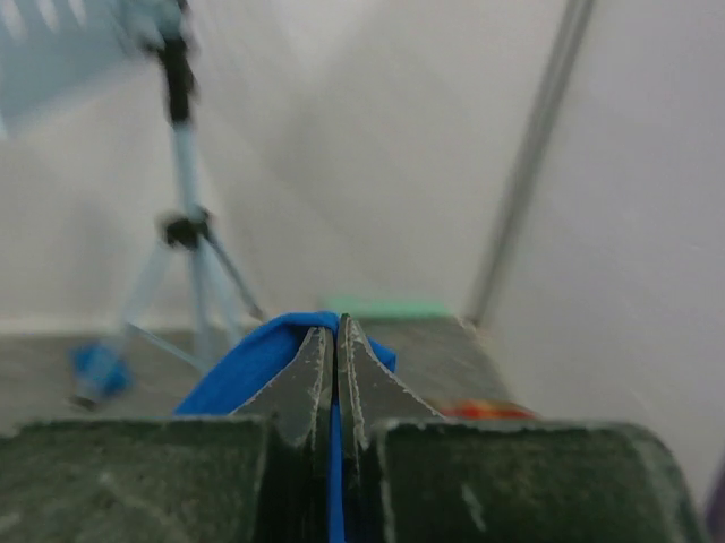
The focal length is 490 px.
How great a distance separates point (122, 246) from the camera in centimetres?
73.9

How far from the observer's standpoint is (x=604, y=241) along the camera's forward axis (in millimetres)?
645

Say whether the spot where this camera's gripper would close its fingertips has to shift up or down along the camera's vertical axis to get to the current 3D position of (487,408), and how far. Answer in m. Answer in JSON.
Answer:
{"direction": "down", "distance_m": 0.180}

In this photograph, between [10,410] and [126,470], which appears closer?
[126,470]

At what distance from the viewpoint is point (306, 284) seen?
0.840m

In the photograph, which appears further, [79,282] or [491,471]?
[79,282]

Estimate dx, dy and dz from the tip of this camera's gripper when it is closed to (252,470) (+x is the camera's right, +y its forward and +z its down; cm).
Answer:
(0.0, -11.6, -0.4)

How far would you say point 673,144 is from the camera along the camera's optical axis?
0.542 metres

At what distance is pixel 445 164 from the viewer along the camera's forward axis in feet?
2.488

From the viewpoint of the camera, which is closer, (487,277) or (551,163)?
(551,163)

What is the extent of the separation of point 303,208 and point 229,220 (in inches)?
4.52

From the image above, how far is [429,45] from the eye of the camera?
2.152 feet

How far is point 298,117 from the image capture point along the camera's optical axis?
2.230ft

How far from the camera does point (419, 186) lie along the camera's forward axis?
2.531 feet

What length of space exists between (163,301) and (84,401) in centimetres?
20.3

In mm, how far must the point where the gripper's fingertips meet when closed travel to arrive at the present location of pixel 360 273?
697

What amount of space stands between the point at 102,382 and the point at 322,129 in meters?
0.472

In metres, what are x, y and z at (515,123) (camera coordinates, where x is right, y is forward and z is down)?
(0.228, 0.738, -0.220)

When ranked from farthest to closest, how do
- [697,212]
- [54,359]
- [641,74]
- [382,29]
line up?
1. [54,359]
2. [382,29]
3. [641,74]
4. [697,212]

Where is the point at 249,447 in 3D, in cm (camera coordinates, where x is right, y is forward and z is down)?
(-0.8, 3.3, 1.2)

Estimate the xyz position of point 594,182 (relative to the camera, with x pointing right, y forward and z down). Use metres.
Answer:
(0.308, 0.664, -0.119)

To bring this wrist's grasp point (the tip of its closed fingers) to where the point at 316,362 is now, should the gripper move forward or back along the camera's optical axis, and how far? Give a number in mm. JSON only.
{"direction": "back", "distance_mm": 45}

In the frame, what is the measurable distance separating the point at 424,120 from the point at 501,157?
0.143 meters

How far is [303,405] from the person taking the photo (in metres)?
0.082

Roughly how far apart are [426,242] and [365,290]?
0.136 meters

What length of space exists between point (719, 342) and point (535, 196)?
0.368 m

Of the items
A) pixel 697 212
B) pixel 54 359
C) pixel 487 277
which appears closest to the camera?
pixel 697 212
